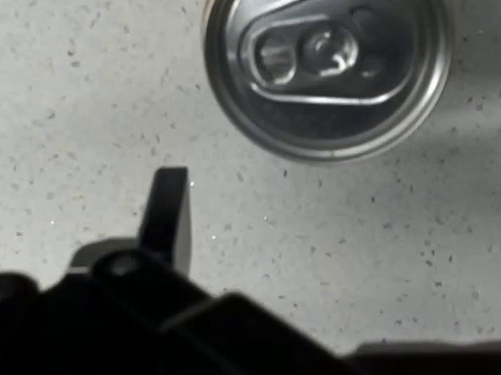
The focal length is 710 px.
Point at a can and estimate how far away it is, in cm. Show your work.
Position in the image: (329, 19)
Endpoints: (203, 36), (454, 36)
Apparent size = 454 − 203 = 251 px
Actual size ≈ 5.3 cm
Depth = focal length × actual size ÷ apparent size = 710 × 5.3 ÷ 251 = 15.0 cm
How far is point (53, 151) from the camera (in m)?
0.278
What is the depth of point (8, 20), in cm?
26.3
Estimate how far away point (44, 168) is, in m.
0.280
